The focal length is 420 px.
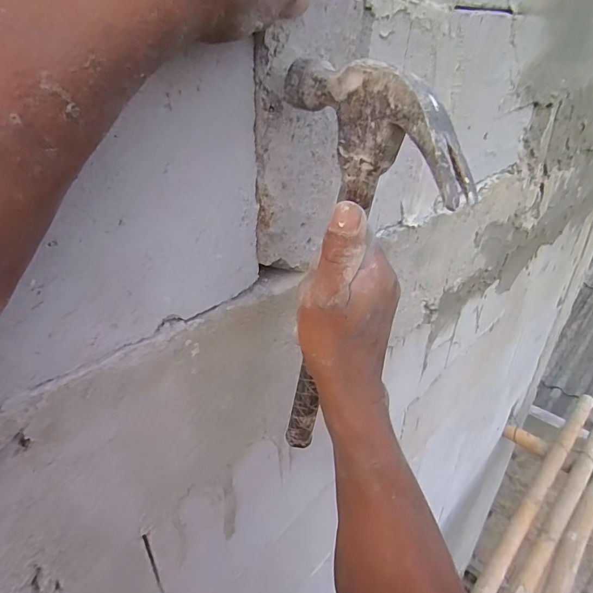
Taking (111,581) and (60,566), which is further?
(111,581)

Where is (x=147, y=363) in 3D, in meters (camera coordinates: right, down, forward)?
(-0.101, 0.045, 0.283)

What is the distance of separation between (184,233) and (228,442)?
20.9 cm

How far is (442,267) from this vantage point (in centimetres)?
58.8

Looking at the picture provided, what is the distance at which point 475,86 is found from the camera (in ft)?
1.54

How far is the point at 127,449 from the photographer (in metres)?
0.30

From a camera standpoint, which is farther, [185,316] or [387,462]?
[185,316]

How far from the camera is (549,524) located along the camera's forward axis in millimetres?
1349

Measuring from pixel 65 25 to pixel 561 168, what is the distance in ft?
2.98

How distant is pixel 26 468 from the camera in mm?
250

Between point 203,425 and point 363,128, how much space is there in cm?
26.2

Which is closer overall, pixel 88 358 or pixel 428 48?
pixel 88 358

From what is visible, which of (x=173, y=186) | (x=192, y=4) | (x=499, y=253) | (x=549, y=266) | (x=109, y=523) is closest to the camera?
(x=192, y=4)

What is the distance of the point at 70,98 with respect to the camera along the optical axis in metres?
0.14

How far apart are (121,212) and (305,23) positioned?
0.545 feet

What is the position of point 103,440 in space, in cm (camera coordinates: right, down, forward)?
(-13.0, 9.7, 28.2)

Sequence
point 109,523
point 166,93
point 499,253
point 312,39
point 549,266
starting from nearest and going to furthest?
point 166,93 → point 312,39 → point 109,523 → point 499,253 → point 549,266

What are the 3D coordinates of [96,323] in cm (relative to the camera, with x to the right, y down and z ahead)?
(-11.8, 1.6, 24.7)

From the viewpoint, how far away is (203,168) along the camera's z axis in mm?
261

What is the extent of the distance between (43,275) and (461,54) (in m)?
0.43

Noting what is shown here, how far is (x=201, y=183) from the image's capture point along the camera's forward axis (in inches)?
10.31

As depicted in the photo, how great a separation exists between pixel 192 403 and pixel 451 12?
0.41 metres

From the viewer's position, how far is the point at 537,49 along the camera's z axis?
1.741ft
